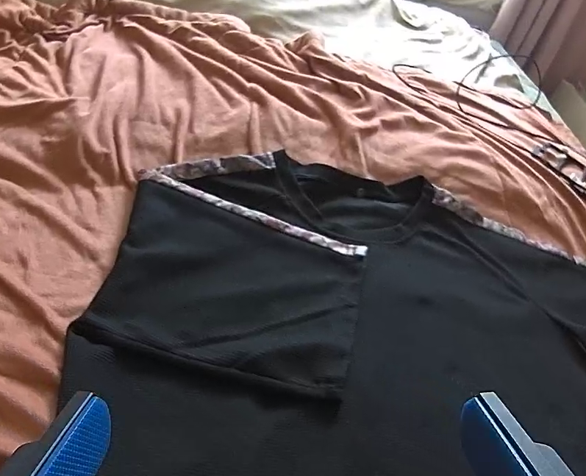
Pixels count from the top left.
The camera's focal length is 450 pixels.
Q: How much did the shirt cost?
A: I can't tell the shirt's price from the photo.
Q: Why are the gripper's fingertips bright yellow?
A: They're not yellow; they're blue.
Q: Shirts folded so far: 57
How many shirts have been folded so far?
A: 57 shirts
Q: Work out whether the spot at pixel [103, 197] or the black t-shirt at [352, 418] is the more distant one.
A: The spot at pixel [103, 197]
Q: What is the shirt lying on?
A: A wrinkled orange-brown bed cover
